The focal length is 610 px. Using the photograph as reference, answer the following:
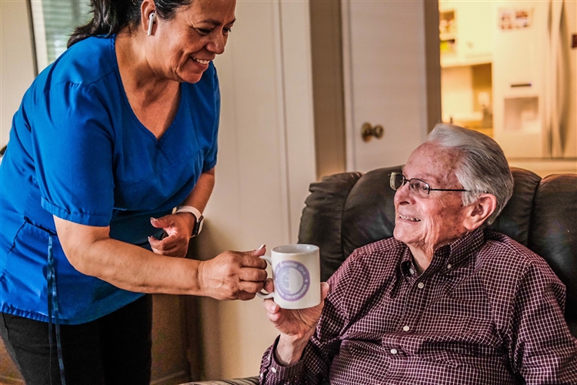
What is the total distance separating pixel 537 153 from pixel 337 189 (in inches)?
123

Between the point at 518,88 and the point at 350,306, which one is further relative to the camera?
the point at 518,88

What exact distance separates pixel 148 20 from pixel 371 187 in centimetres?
86

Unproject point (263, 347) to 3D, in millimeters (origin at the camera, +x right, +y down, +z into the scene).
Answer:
(-107, 662, 2605)

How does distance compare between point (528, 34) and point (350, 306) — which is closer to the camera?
point (350, 306)

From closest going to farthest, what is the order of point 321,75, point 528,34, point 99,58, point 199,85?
1. point 99,58
2. point 199,85
3. point 321,75
4. point 528,34

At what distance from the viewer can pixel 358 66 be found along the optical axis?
2.53 metres

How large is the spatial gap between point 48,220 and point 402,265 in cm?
89

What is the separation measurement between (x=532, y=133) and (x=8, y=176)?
13.1 feet

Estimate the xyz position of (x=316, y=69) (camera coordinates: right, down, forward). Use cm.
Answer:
(11, -48, 237)

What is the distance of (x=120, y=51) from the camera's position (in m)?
1.29

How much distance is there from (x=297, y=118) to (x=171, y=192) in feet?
3.35

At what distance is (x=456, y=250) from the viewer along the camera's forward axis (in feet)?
5.05

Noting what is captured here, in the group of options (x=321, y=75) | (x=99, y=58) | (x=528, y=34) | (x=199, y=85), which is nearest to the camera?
(x=99, y=58)

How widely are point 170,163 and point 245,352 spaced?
1.47 m

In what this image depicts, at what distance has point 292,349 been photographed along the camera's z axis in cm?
148

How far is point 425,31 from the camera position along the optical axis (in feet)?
9.19

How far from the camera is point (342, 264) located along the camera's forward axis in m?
1.71

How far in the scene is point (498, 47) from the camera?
4613mm

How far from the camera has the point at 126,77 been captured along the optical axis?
129cm

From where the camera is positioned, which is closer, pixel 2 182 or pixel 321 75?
pixel 2 182

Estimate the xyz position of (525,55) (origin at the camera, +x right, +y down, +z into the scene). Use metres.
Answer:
(1.73, -1.00, 4.44)

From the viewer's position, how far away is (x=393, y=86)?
8.83ft
